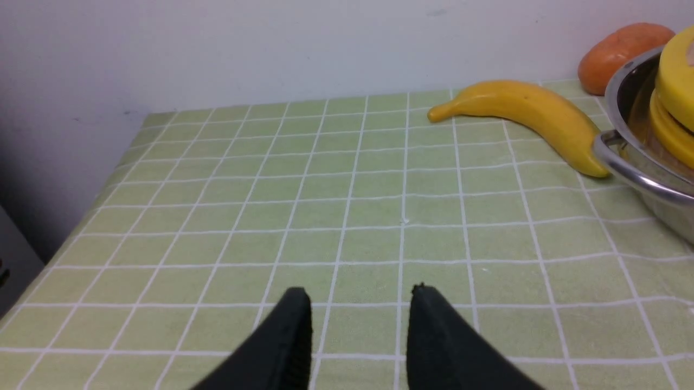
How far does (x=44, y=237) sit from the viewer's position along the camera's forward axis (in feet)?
2.653

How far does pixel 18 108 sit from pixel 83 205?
0.559 feet

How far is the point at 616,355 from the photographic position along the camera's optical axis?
28.1cm

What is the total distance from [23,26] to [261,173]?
0.354m

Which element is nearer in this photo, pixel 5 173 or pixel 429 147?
pixel 429 147

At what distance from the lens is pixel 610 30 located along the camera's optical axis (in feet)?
1.700

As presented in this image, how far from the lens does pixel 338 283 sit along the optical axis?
0.350 metres

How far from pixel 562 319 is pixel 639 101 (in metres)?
0.209

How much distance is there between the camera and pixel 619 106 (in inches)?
14.77

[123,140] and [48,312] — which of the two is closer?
[48,312]

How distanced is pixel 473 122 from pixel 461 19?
11.3cm

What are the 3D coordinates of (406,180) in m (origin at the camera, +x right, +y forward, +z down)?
(0.052, 0.442, -0.019)

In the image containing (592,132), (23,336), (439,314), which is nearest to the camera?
(439,314)

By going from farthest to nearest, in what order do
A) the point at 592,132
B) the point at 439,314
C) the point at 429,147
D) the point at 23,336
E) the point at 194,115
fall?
the point at 194,115 > the point at 429,147 > the point at 592,132 > the point at 23,336 > the point at 439,314

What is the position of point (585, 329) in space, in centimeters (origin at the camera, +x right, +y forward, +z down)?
(14.3, 29.7, 7.7)

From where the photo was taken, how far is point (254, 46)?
56.4 cm

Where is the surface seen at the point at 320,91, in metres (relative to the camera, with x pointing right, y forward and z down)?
(-0.034, 0.594, -0.134)

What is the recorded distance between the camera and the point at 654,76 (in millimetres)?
399

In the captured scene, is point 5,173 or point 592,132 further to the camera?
point 5,173

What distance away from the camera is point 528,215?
386 mm

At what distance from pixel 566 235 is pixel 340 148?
0.233m

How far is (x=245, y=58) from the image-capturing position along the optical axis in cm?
57.5

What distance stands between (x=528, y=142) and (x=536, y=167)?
43 millimetres
